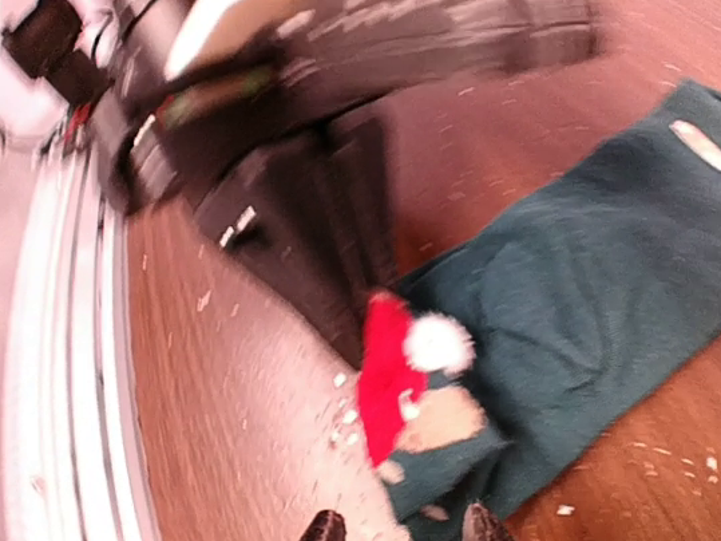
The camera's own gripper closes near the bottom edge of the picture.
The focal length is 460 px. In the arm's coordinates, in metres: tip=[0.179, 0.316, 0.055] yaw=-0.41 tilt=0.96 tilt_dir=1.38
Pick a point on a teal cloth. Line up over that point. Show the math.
Teal cloth: pixel (611, 275)
Spot straight below the gripper: (428, 528)
Error right in the image ≈ 0.063 m
Error up in the image ≈ 0.072 m
Image right, in the arm's axes = (cos(yaw), sin(yaw)) = (cos(-0.41), sin(-0.41)) = (0.917, -0.399)
Image up, in the arm's axes = (-sin(yaw), cos(yaw)) = (0.399, 0.917)
Move = error right · image right + error up · image up = 0.063 · (0.917, -0.399) + 0.072 · (0.399, 0.917) = (0.086, 0.041) m
Target = tip + move = (0.179, 0.316) + (0.086, 0.041) = (0.265, 0.357) m
Length of the move = √(0.086² + 0.041²) = 0.095 m
Lined up to begin with (within 0.02 m)? 0.095 ≥ 0.02, so no
